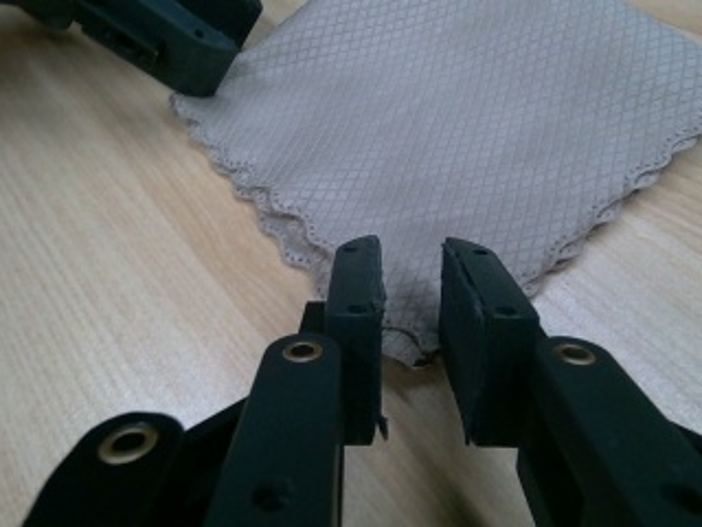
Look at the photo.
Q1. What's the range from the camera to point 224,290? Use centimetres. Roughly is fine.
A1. Estimated at 13 cm.

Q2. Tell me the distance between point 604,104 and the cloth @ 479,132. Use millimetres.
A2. It's about 37 mm.

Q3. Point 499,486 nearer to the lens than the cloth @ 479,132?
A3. Yes

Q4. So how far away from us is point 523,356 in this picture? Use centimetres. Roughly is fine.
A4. Maybe 7 cm.

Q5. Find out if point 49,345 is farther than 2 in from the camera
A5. Yes

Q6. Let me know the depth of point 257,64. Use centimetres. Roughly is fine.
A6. Around 17 cm.

